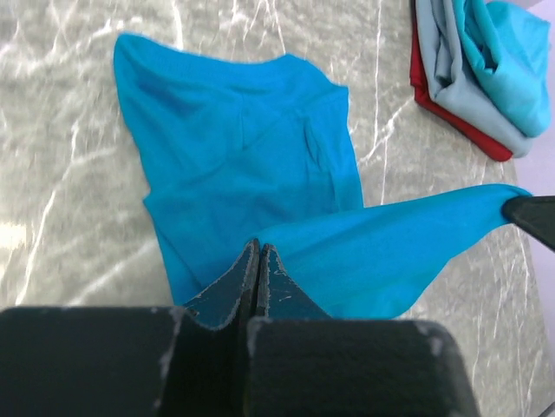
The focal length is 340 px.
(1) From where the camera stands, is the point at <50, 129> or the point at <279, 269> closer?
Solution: the point at <279, 269>
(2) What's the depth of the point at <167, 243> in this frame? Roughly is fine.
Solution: 0.24 m
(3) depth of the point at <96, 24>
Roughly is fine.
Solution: 0.24 m
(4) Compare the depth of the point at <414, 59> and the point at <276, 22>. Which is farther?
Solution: the point at <414, 59>
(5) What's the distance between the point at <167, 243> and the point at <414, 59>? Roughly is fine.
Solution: 0.42 m
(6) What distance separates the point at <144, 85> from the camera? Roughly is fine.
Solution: 0.25 m
